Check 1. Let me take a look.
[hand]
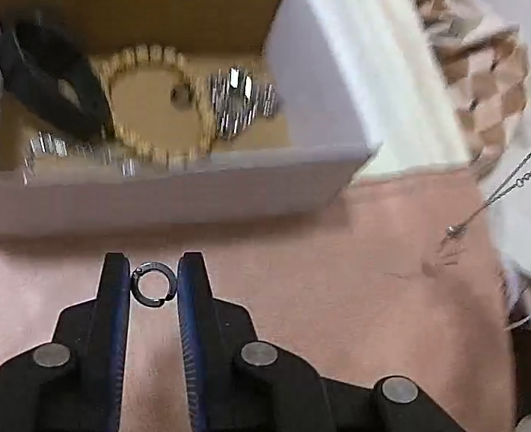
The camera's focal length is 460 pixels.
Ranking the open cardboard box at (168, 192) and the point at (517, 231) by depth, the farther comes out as the point at (517, 231).
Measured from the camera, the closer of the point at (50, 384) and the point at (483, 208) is the point at (50, 384).
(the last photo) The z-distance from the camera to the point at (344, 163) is twenty centimetres.
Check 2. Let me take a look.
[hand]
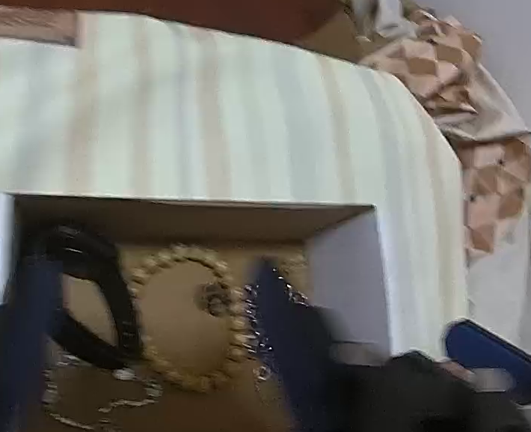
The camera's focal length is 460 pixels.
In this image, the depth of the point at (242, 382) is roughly twenty-five centimetres.
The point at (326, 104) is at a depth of thirty-two centimetres.
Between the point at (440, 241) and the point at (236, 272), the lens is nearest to the point at (236, 272).
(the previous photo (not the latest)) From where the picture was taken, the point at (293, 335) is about twenty-three centimetres away.
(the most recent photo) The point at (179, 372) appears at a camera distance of twenty-three centimetres.
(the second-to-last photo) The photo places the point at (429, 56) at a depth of thirty-five centimetres.
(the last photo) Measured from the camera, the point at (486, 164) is seventy-two centimetres away.
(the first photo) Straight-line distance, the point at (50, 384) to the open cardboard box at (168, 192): twelve centimetres.
